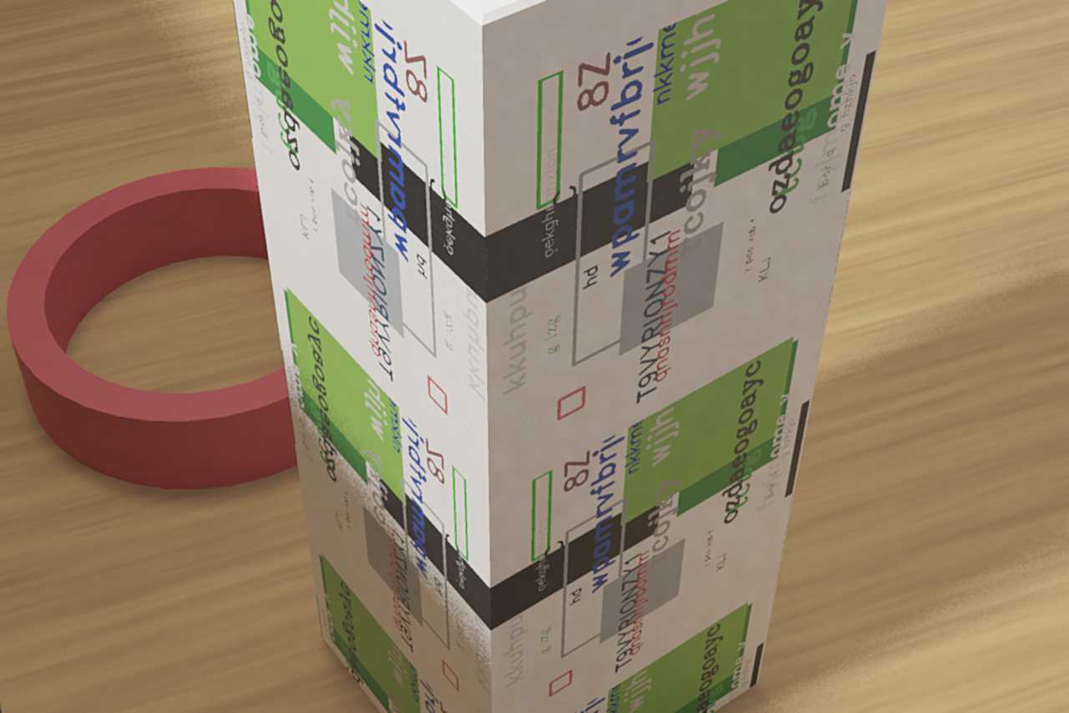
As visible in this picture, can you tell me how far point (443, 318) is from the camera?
8.93 inches

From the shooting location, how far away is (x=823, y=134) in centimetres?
23.8

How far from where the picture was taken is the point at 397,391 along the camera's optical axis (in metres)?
0.254

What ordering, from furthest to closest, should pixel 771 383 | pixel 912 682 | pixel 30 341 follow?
1. pixel 30 341
2. pixel 912 682
3. pixel 771 383

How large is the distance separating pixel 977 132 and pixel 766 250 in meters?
0.268

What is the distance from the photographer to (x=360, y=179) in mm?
230

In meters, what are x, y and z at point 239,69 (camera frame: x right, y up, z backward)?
(-0.093, 0.091, -0.510)

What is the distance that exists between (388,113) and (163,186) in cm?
23.1

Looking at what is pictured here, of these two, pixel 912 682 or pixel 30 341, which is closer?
pixel 912 682

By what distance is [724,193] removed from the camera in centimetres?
23.2

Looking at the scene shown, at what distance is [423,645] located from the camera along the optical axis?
298mm

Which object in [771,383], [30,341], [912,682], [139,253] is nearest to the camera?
[771,383]

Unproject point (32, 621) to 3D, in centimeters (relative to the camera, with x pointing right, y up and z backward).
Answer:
(-11.2, -5.9, -35.9)

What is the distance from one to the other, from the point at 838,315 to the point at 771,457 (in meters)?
0.151

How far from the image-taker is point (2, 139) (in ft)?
1.586

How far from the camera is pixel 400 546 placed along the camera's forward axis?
0.285 m

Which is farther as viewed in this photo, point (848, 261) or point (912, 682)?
point (848, 261)

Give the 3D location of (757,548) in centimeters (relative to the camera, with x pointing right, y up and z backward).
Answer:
(4.3, -3.7, -30.8)

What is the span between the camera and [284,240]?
0.267m

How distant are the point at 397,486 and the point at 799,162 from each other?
3.43 inches

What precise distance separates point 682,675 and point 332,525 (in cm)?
7.6

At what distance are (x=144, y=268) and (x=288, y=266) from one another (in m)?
0.181

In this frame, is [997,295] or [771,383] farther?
[997,295]
